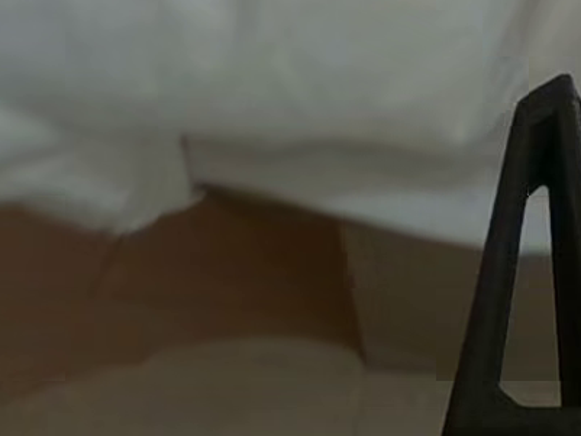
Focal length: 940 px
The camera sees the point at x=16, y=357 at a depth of 102.5 cm.
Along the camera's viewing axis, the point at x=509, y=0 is 46.7 cm out.
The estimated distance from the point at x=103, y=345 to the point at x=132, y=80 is 56.1 cm.
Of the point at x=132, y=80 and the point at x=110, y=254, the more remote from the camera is the point at x=110, y=254.
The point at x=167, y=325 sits 101.2 cm from the camera.
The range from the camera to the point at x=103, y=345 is 101.0 cm.
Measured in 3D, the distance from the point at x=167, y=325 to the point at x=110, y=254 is 12.5 cm.
